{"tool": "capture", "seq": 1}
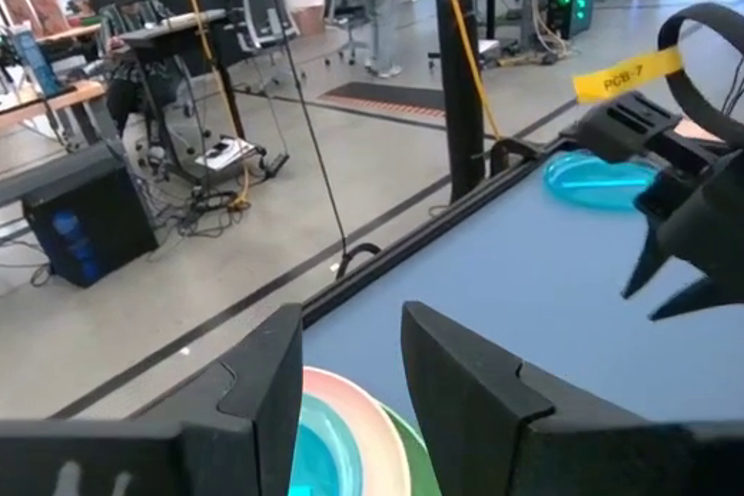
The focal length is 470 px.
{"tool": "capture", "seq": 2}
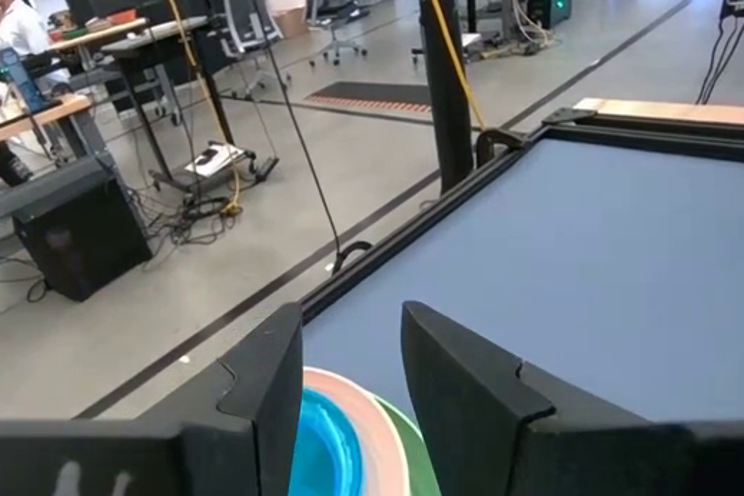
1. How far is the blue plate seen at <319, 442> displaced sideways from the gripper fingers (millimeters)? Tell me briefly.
1 millimeter to the left, roughly.
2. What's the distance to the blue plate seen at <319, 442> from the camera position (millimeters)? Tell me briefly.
Roughly 321 millimeters.
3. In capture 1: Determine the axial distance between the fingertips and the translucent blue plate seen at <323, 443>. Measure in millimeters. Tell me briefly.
That'd be 156 millimeters.
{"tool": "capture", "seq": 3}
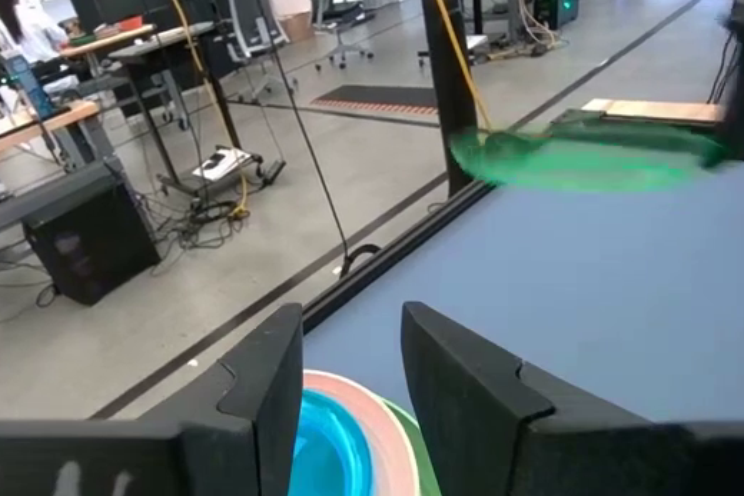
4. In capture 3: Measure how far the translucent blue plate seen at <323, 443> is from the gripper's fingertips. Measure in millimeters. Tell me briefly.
About 244 millimeters from the translucent blue plate seen at <323, 443>.
